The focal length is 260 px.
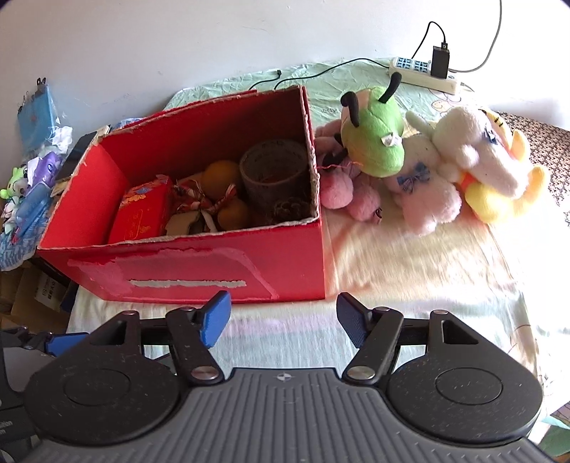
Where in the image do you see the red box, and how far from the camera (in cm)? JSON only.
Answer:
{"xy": [200, 264], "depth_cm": 17.3}

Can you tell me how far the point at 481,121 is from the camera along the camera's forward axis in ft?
0.58

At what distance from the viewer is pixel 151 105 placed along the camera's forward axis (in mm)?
574

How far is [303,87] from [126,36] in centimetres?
52.0

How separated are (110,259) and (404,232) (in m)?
0.27

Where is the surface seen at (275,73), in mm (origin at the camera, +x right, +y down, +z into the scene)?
(-14, -339, 503)

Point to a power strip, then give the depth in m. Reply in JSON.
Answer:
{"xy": [424, 73], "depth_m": 0.389}

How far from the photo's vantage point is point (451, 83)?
36.9cm

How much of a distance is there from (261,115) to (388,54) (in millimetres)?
450

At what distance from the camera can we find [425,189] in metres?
0.22

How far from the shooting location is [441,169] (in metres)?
0.22

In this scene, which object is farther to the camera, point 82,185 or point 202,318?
point 82,185

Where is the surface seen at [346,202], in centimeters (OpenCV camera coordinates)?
(6.0, -2.5, 24.2)

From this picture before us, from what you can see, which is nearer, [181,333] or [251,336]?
[181,333]

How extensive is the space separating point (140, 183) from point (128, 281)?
6.76 inches

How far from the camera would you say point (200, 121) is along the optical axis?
0.845 feet

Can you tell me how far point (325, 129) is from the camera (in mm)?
289

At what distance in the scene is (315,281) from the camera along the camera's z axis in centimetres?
19.6

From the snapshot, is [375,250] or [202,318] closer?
[202,318]
